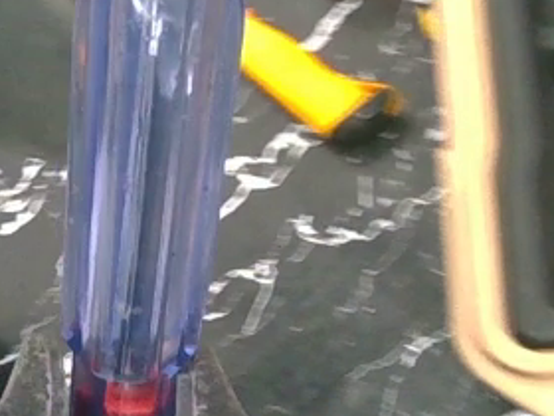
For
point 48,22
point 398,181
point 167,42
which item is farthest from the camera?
point 398,181

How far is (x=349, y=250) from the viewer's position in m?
0.446

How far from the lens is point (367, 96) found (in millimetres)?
448

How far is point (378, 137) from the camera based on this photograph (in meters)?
0.462

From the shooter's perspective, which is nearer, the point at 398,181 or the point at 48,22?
the point at 48,22

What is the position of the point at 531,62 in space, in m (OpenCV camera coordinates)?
(0.072, -0.042, 0.264)

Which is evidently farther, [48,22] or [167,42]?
[48,22]

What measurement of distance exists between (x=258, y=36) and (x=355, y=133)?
0.276 ft

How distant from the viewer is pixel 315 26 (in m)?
0.498

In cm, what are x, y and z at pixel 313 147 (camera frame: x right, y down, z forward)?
(1.8, -3.2, 47.3)

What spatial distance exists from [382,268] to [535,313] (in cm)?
20.3

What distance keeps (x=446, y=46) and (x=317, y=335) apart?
203 mm

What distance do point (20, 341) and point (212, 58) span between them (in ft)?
1.428

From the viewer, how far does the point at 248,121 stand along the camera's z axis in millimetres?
494

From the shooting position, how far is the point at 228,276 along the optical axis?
465 mm

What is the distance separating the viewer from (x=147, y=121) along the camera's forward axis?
0.335 feet

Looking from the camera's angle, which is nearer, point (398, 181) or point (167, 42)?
point (167, 42)

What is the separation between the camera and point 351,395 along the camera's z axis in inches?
16.60

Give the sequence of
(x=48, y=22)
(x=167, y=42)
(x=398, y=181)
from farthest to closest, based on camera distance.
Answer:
(x=398, y=181), (x=48, y=22), (x=167, y=42)

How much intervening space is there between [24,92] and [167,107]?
0.325ft

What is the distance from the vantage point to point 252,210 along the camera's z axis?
474mm

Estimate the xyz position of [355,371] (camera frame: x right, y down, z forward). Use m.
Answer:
(0.036, 0.080, 0.424)

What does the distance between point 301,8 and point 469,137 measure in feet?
0.881
